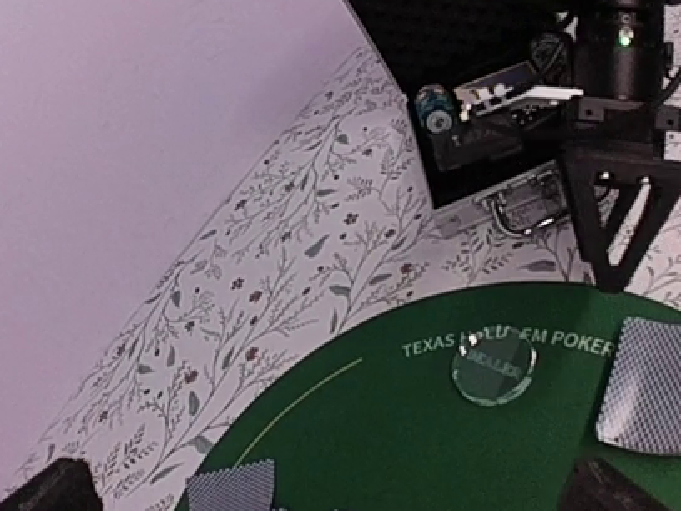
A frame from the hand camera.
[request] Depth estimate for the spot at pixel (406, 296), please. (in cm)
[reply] about 48.2 cm
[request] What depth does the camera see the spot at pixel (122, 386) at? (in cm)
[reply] about 59.2 cm
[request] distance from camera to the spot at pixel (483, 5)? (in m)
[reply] about 0.541 m
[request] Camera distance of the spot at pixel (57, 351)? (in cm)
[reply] about 61.3 cm
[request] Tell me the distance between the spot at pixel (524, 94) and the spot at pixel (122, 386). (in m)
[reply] about 0.511 m
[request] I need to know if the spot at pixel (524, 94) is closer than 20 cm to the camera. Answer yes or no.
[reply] no
